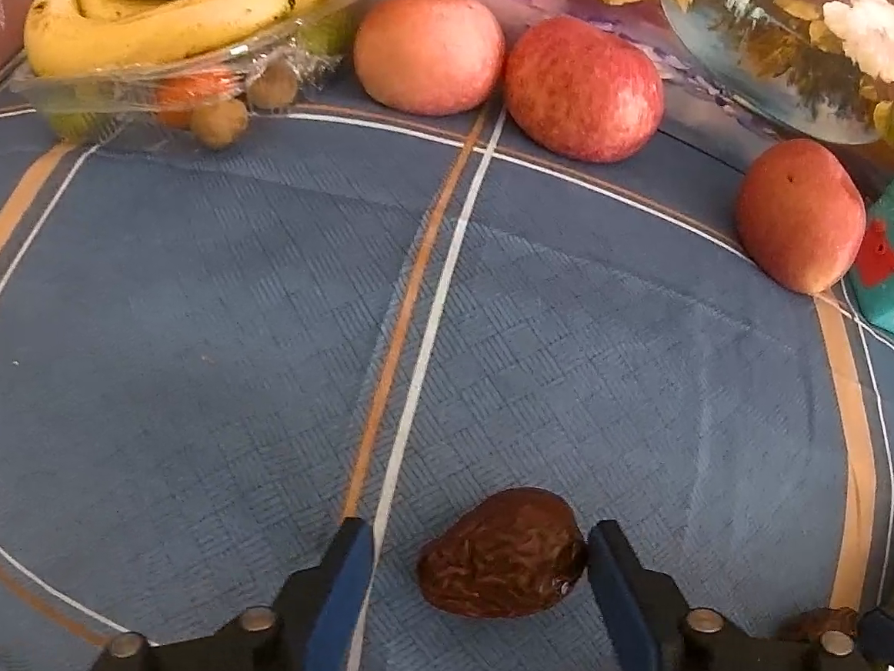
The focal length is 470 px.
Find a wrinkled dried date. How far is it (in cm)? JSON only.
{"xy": [512, 557], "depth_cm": 11.1}
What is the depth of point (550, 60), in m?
0.16
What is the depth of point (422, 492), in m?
0.14
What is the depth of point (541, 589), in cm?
11.1
